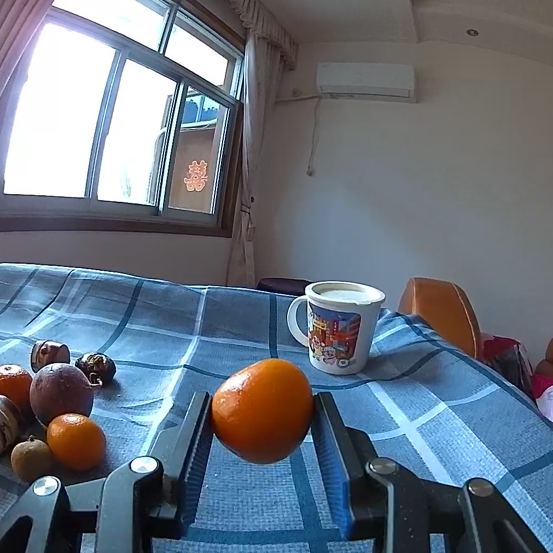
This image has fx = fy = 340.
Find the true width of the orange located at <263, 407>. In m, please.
0.036 metres
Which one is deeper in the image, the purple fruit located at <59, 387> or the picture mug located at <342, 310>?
The picture mug
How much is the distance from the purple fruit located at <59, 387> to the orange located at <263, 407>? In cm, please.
16.5 centimetres
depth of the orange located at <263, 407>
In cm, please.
10.2 centimetres
